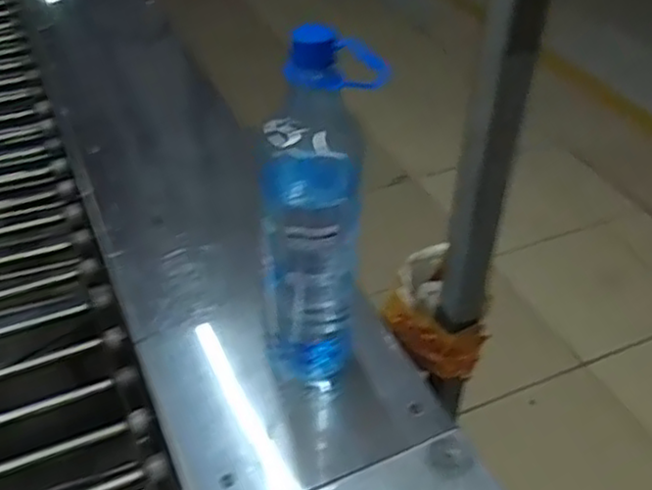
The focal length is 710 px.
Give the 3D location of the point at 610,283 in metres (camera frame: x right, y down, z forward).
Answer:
(0.688, 0.094, 1.712)

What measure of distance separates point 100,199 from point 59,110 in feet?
0.728

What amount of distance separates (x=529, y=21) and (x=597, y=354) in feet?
4.477

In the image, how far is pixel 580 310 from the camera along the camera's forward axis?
1.710 metres

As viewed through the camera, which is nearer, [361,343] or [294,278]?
[294,278]

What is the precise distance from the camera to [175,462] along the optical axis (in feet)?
1.909

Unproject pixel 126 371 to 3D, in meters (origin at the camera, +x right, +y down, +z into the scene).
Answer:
(-0.194, 0.124, 0.685)

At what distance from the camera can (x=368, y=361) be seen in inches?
25.29

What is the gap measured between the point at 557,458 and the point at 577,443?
54mm

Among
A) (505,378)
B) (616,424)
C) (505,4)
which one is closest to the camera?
(505,4)

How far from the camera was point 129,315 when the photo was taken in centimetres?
70.8

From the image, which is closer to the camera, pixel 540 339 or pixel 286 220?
pixel 286 220

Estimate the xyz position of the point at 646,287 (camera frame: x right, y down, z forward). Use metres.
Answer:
(0.769, 0.102, 1.699)

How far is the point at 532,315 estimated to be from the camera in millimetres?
1728

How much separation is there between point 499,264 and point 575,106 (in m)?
0.946

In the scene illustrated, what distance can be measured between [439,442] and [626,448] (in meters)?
1.068

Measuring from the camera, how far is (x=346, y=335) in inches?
25.82

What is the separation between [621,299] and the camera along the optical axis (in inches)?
67.10

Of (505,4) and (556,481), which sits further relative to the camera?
(556,481)

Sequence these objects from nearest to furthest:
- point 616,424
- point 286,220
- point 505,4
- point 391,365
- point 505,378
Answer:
1. point 505,4
2. point 286,220
3. point 391,365
4. point 616,424
5. point 505,378

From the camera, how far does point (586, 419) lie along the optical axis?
1514 mm

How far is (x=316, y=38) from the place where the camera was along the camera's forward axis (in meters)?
0.473

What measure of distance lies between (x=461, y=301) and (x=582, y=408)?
1.022 meters
